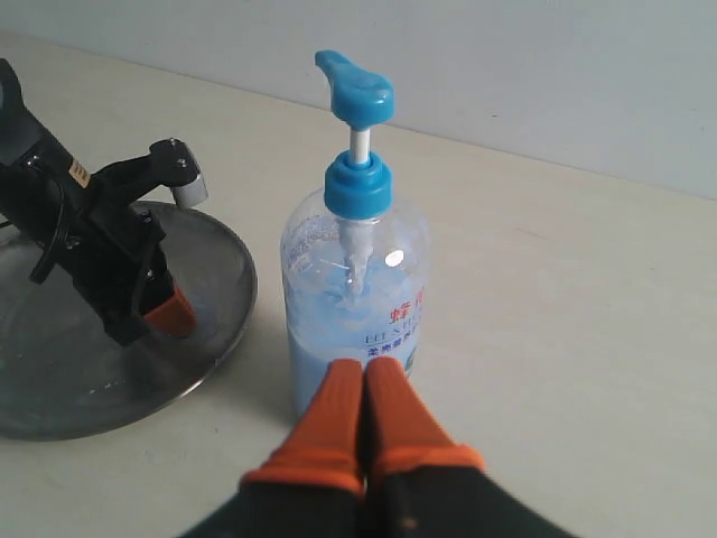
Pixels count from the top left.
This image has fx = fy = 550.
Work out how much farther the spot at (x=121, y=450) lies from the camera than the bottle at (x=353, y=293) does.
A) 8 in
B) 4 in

B

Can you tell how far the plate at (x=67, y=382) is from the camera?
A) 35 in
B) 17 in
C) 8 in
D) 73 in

B

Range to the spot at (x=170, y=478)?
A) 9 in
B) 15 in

B

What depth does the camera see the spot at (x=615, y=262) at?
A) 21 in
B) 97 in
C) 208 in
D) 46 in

A

